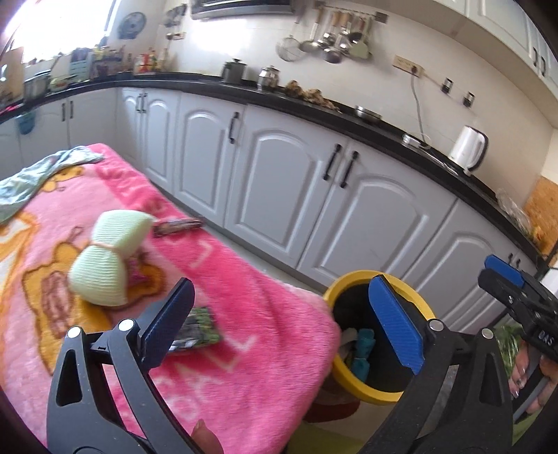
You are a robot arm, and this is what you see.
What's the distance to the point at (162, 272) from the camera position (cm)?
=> ~23.1cm
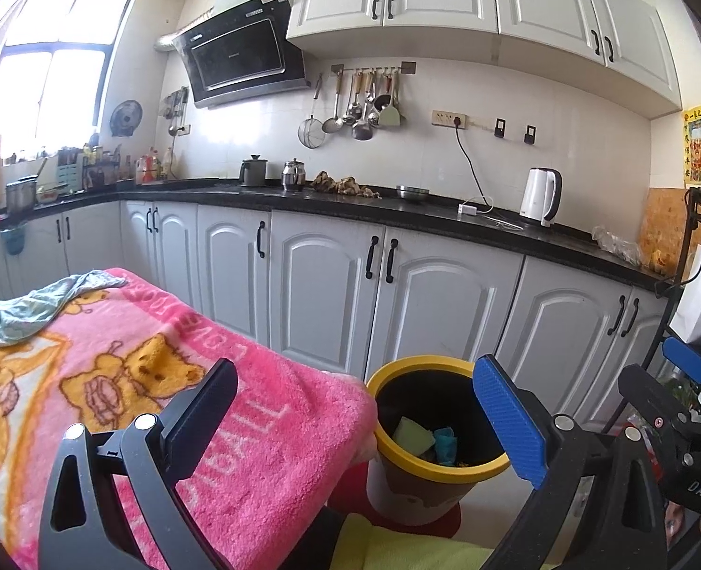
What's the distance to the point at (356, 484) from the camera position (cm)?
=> ~50.0cm
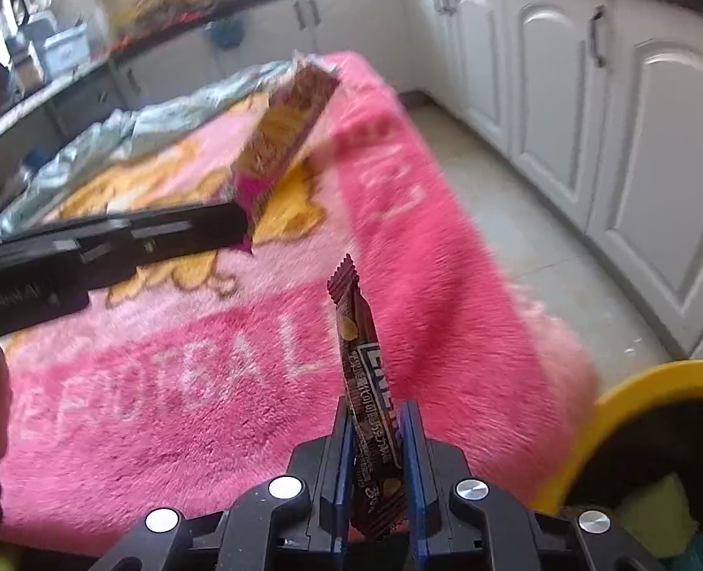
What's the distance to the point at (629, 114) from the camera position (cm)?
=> ~56.1cm
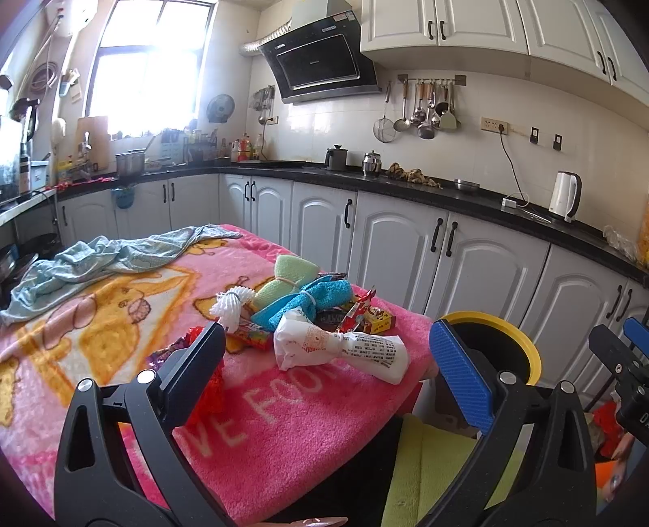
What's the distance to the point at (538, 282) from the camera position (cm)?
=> ~61.4cm
